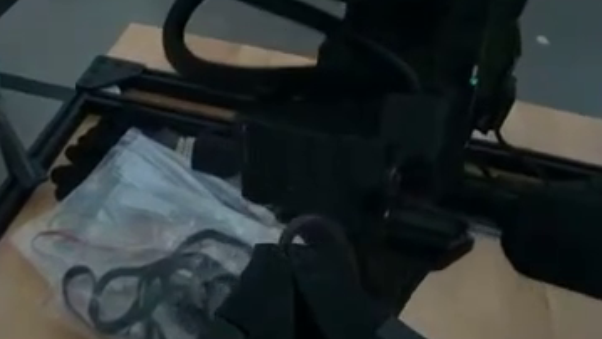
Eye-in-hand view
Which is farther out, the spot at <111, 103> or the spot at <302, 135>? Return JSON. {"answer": "spot at <111, 103>"}
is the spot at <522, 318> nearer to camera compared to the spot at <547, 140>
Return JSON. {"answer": true}
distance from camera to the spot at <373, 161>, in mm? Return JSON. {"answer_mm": 159}
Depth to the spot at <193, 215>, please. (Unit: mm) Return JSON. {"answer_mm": 457}
